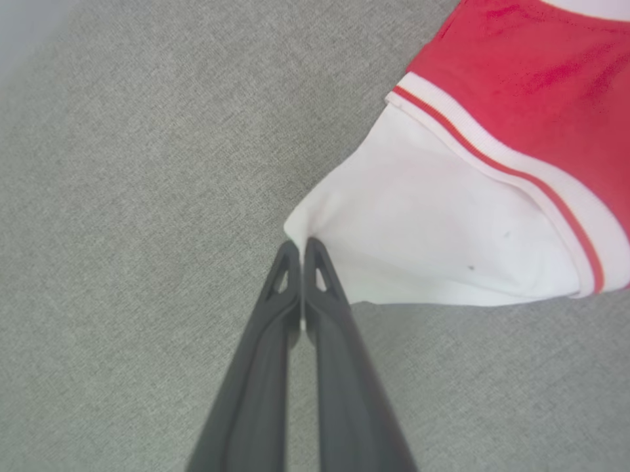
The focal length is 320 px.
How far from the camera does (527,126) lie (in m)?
0.142

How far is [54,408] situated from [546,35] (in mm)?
344

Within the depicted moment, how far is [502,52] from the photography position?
148 mm

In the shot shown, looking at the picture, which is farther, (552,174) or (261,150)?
(261,150)

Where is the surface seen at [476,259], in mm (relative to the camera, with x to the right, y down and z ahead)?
(67, 10, 133)

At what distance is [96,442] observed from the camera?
7.49 inches

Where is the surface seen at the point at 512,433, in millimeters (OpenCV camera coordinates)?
(102, 103, 164)

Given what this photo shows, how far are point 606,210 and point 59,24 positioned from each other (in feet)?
1.068

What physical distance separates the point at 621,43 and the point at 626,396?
0.178 metres

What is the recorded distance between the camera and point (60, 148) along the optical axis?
0.194 metres

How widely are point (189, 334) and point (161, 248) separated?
0.165ft

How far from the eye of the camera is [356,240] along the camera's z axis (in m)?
0.132

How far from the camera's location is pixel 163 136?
18.1cm

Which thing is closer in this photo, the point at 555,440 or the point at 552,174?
the point at 552,174

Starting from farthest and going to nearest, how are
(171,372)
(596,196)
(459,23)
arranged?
(171,372), (459,23), (596,196)

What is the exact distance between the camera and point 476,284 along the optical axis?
13.5cm

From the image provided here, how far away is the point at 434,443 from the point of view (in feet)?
0.548

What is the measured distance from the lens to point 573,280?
0.128 m

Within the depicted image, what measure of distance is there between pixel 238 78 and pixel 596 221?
18.2cm

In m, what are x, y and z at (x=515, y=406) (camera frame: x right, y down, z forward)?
(0.103, 0.088, 0.162)

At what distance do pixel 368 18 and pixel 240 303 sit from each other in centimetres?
16.6

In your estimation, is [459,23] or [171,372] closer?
[459,23]

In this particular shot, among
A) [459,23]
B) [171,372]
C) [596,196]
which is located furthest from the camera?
[171,372]
